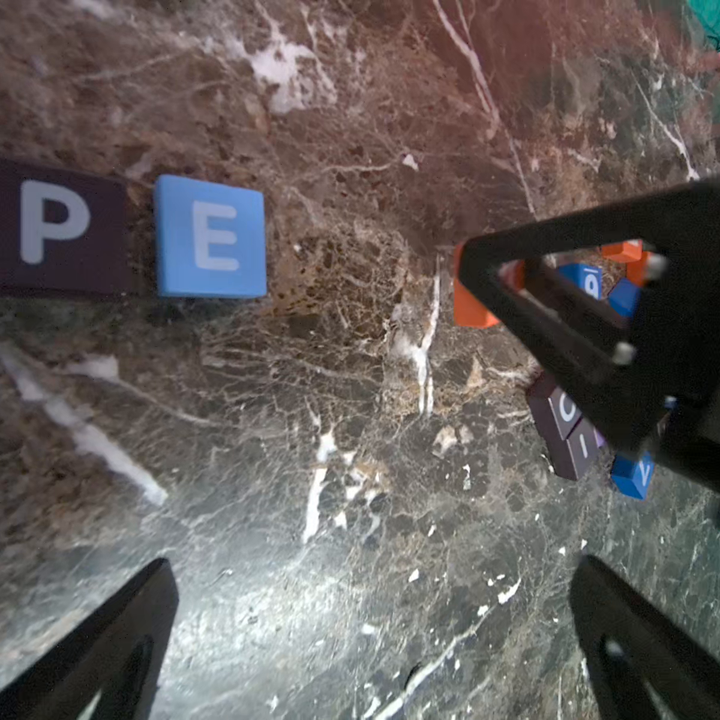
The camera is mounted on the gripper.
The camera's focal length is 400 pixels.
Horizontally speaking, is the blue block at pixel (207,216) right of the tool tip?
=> no
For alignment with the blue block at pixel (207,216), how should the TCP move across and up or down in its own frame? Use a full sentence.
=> To line the gripper up with the blue block at pixel (207,216) in its own frame, it should move 47 mm left and 68 mm up.
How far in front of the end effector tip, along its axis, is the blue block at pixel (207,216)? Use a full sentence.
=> The fingertips would draw level with the blue block at pixel (207,216) after a forward move of 58 mm.
